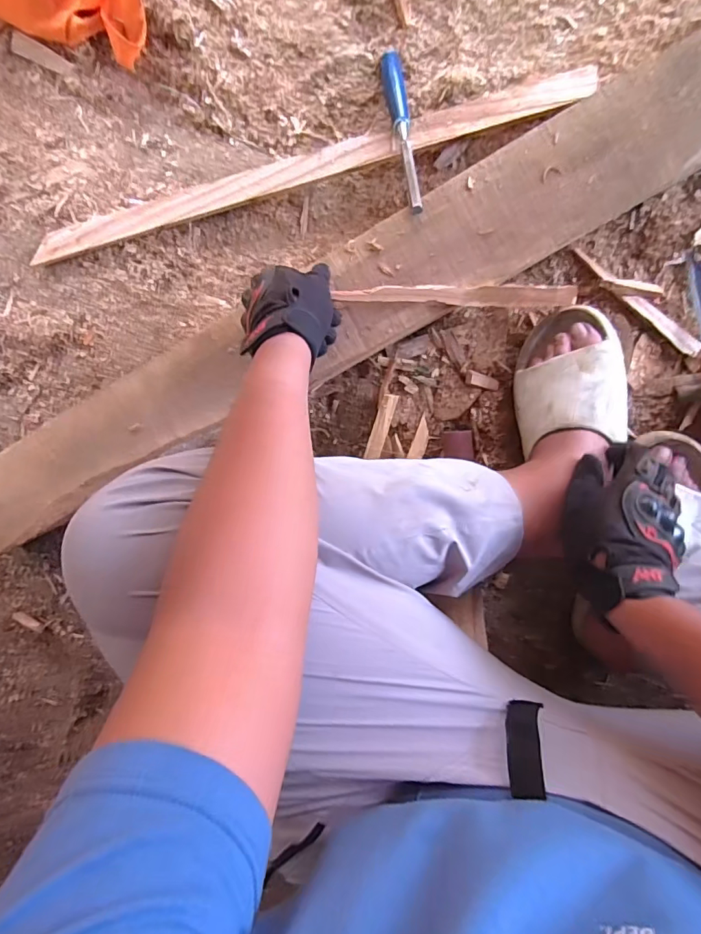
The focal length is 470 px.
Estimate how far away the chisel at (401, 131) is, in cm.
54.7
